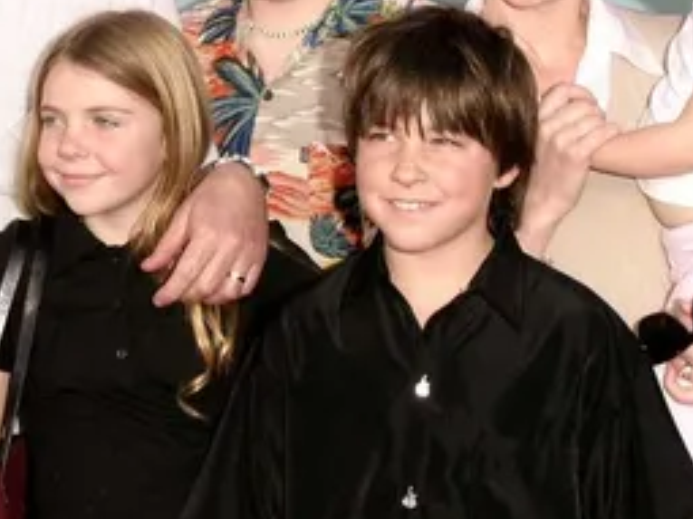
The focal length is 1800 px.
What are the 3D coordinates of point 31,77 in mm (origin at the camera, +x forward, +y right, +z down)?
(2273, -403, -232)

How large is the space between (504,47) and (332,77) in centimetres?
34

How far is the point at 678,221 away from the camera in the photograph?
7.16ft

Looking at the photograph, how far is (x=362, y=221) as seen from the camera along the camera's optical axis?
7.15ft

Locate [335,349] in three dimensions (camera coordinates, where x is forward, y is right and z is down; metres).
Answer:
(1.90, -0.01, 0.09)

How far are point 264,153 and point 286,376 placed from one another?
371 mm

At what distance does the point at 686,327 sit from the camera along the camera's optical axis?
2.09m

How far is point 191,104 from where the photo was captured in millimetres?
2080

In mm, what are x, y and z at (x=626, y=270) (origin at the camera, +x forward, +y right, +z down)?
(2166, 332, 12)

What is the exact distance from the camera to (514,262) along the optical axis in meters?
1.87

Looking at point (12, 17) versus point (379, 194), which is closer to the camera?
point (379, 194)

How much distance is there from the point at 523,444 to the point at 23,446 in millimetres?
608

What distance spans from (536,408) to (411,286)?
18cm

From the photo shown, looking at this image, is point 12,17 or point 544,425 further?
point 12,17

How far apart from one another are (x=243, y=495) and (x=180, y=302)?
238 millimetres

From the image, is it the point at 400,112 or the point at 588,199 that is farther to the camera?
the point at 588,199

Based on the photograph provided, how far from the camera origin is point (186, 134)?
207cm

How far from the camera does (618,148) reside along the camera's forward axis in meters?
2.06

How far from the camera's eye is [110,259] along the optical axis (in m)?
2.08

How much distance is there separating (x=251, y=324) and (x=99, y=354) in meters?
0.18

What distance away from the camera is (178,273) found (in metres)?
1.97
